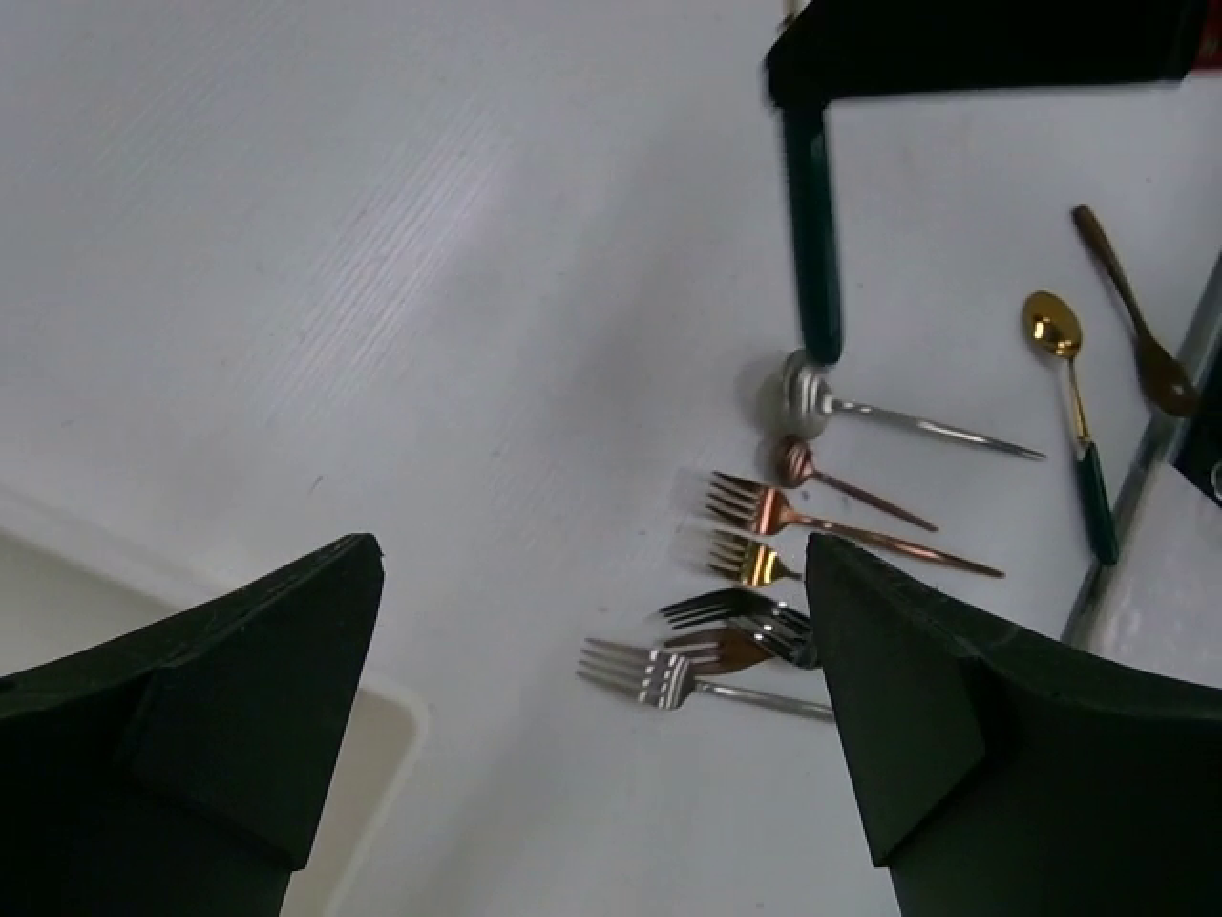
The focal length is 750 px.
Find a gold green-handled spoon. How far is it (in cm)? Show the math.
Location: (1051, 323)
Edges: (1041, 290), (1118, 545)
Size in the image = sqrt((1118 - 1041)^2 + (545 - 290)^2) = 266 px
Physical size: about 17.3 cm
Distance = focal length * physical size / size in the image = 750 * 17.3 / 266 = 48.8 cm
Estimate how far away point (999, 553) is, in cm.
46.0
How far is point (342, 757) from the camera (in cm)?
32.7
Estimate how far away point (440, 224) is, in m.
0.355
